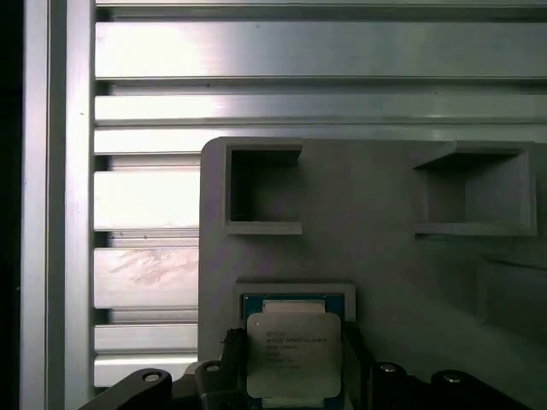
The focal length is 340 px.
Report the depth value at the cpu at (292, 354).
[A] 1.5 centimetres
[B] 6.9 centimetres
[C] 14.8 centimetres
[D] 3.2 centimetres
[C] 14.8 centimetres
Give the depth of the grey tray at (376, 257) relative to the camera.
[A] 17.0 centimetres
[B] 5.1 centimetres
[C] 2.8 centimetres
[D] 9.3 centimetres
[A] 17.0 centimetres
What is the distance between the camera and the shallow framed pocket at (295, 291)?
[A] 15.7 centimetres
[B] 62.9 centimetres
[C] 7.9 centimetres
[D] 31.5 centimetres
[A] 15.7 centimetres
What is the Euclidean distance between the slatted aluminium worktop at (146, 201) and the cpu at (292, 354)?
[A] 17.3 centimetres
[B] 10.4 centimetres
[B] 10.4 centimetres
Range to the slatted aluminium worktop at (146, 201)?
[A] 4.4 centimetres
[B] 17.6 centimetres
[C] 8.8 centimetres
[B] 17.6 centimetres
How far are the grey tray at (376, 257) and the shallow framed pocket at (295, 291) from each other?
[A] 3.1 centimetres
[B] 6.9 centimetres
[C] 4.6 centimetres
[D] 10.4 centimetres
[C] 4.6 centimetres
camera to pixel (448, 264) distance pls
[A] 34.0 centimetres
[B] 17.1 centimetres
[C] 67.8 centimetres
[B] 17.1 centimetres
